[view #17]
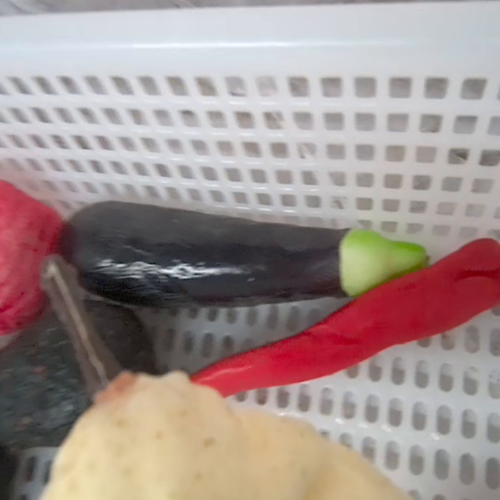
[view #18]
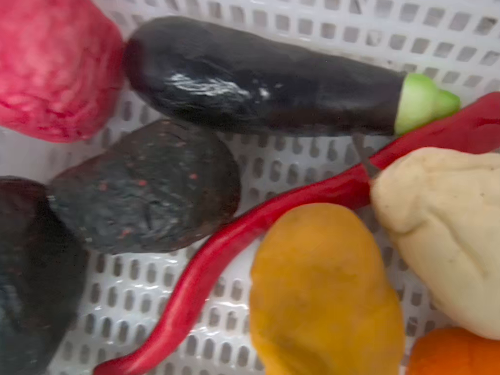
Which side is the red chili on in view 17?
Right
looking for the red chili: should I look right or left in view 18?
Right
